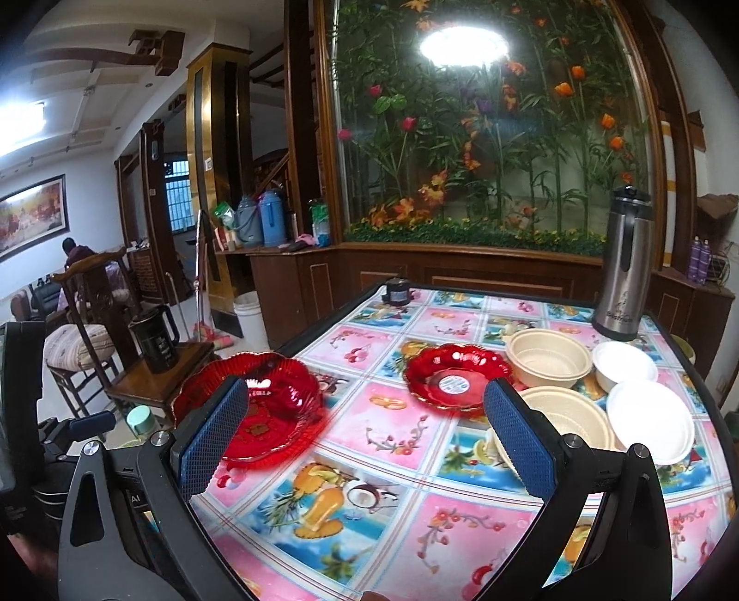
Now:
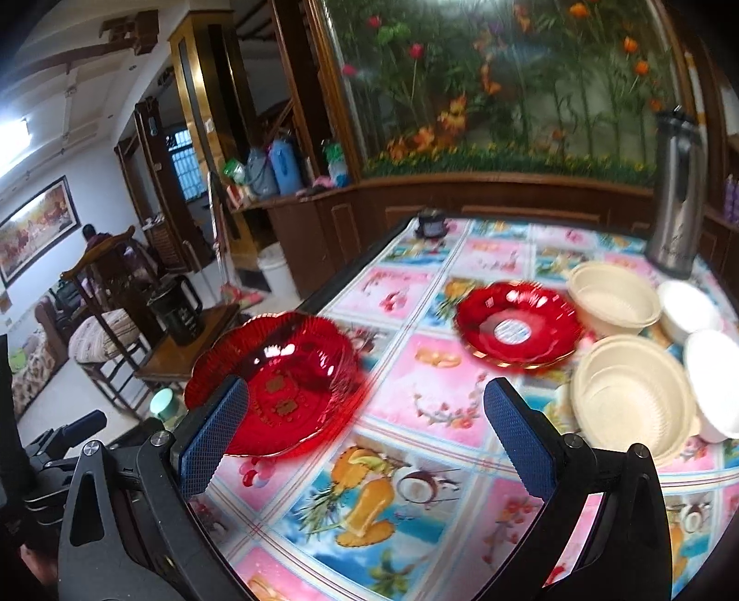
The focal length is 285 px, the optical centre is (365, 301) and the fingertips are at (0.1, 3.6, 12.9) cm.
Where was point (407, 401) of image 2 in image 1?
[360, 432]
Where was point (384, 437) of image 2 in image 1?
[339, 457]
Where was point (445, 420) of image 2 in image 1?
[389, 448]
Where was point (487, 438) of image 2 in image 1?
[423, 463]
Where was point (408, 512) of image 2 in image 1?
[354, 514]
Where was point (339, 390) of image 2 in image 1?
[305, 419]
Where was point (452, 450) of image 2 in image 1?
[394, 470]
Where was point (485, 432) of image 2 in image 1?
[422, 458]
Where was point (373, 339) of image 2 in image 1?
[336, 383]
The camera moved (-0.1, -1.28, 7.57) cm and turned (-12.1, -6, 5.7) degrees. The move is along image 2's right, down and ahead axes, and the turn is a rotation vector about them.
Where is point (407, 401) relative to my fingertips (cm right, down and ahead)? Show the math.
Match in image 1: (360, 432)
Lens distortion: too large to triangulate
Depth by eye: about 27.2 cm
Right of the camera: about 4.2 cm
Down from the camera: about 9.9 cm
From the fingertips = (right, down, depth) - fingertips = (4.2, 9.9, 27.2) - (0.1, 3.6, 12.9) = (4.1, 6.3, 14.3) cm
Between the fingers? no
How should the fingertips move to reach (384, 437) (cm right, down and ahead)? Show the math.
Match in image 1: (339, 457)
Lens distortion: too large to triangulate
Depth by eye: about 24.2 cm
Right of the camera: about 1.7 cm
Down from the camera: about 12.5 cm
From the fingertips = (right, down, depth) - fingertips = (1.7, 12.5, 24.2) - (0.1, 3.6, 12.9) = (1.6, 8.9, 11.3) cm
Between the fingers? no
